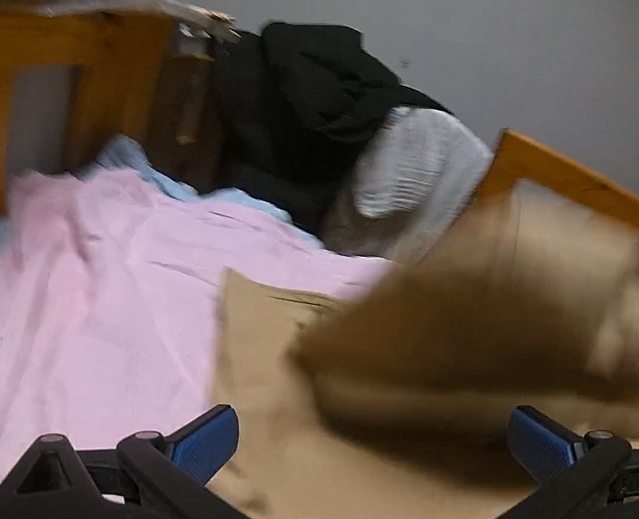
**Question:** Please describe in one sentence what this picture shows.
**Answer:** The picture shows an open gripper before tan, pink and light blue fabrics, with black and greyish-white cloth items piled near wooden framing against a grey wall.

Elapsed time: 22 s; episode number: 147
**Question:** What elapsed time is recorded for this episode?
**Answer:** The recorded elapsed time is 22 seconds.

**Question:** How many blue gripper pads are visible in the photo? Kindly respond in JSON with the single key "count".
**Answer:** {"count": 2}

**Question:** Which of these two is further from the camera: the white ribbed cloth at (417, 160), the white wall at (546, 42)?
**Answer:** The white wall

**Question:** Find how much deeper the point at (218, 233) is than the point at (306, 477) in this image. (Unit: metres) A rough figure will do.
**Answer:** 0.21m

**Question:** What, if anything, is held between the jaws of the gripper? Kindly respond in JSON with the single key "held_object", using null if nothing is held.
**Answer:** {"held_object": null}

